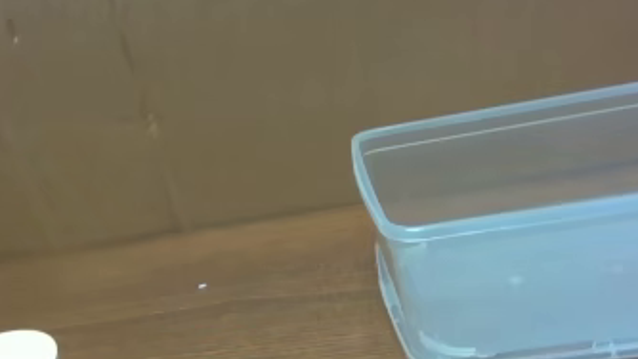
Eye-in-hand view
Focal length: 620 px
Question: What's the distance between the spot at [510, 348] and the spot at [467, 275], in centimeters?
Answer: Just about 6.5 centimeters.

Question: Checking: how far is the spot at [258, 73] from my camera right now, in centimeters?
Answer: About 58.7 centimeters from the camera.

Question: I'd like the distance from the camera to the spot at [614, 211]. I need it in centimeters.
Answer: I'd estimate 33.2 centimeters.

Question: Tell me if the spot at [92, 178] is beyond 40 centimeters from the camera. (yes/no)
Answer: yes

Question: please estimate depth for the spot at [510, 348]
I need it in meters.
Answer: I'd say 0.378 meters.

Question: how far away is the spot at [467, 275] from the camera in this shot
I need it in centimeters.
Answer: 34.9 centimeters from the camera.

